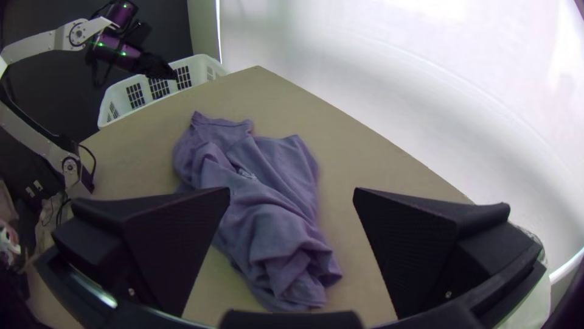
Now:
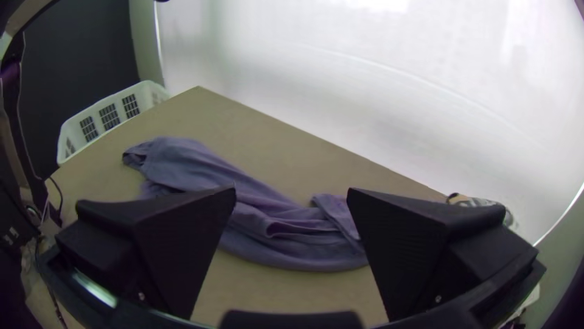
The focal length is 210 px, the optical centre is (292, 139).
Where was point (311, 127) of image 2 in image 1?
[374, 125]
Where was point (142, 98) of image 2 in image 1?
[195, 71]
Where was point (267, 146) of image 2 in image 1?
[329, 138]
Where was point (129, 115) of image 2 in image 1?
[180, 86]
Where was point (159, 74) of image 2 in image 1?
[216, 48]
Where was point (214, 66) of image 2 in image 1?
[278, 48]
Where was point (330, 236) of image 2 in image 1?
hidden
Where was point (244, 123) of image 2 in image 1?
[307, 110]
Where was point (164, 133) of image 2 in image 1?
[219, 108]
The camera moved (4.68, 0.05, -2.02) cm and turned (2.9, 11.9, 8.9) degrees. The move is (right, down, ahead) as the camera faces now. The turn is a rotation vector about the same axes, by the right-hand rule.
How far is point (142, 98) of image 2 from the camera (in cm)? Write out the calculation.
Same point in image 1: (195, 71)
Lens distortion: too large to triangulate
Depth by eye ≈ 87.5 cm
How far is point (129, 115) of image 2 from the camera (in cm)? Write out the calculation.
Same point in image 1: (180, 86)
Lens distortion: too large to triangulate
Depth by eye ≈ 84.6 cm
